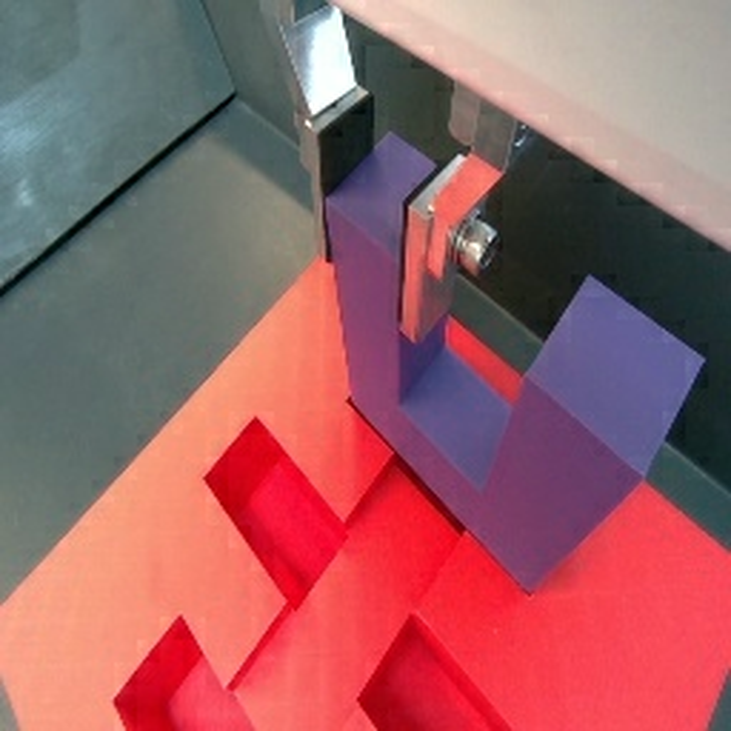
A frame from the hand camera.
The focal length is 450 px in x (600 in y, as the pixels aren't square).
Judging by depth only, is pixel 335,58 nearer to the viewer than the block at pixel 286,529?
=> Yes
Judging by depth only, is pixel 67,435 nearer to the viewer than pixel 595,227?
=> No
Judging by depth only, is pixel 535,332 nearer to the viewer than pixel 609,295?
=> No
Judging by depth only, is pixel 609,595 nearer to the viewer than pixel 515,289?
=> Yes
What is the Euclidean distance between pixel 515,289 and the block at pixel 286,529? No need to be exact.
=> 181 millimetres
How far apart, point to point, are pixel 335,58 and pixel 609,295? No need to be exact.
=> 90 millimetres
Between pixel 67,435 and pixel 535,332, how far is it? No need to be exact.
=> 310 millimetres
